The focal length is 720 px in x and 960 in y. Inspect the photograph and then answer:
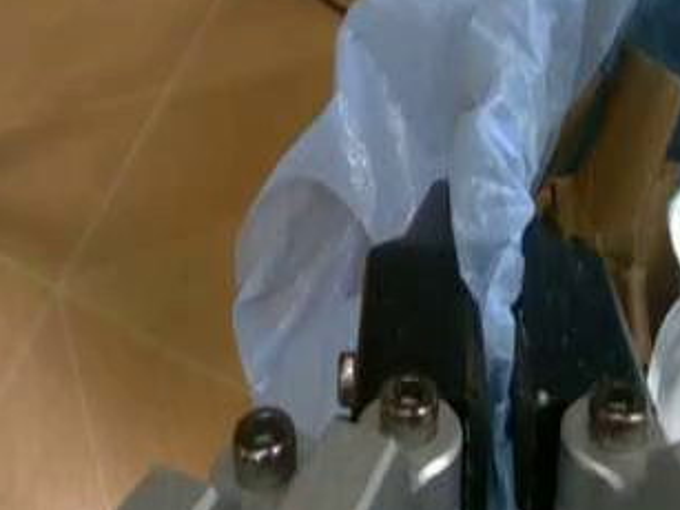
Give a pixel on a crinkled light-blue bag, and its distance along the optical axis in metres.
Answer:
(441, 89), 0.134 metres

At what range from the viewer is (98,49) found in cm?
75.5

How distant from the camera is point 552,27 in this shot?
0.122m

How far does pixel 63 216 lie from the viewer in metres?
0.679

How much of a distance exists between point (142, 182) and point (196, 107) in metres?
0.086

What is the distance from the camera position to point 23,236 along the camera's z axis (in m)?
0.664

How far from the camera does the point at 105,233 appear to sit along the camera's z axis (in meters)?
0.677

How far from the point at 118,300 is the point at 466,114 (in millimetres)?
584

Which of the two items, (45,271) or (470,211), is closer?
(470,211)

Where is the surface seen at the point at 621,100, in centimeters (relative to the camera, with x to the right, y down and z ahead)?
(6.1, -2.5, 15.0)

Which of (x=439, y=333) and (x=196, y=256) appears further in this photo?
(x=196, y=256)

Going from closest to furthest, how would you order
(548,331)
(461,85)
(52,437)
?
(548,331) → (461,85) → (52,437)

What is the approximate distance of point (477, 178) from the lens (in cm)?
10.9

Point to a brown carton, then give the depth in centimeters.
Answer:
(630,169), 14.9 centimeters

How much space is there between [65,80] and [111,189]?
0.107 m

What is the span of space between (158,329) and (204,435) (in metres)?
0.084

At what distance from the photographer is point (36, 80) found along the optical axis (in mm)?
728

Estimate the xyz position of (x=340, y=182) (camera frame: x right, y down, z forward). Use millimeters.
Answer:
(0, -11, 142)

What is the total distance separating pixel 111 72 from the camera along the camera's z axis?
749mm
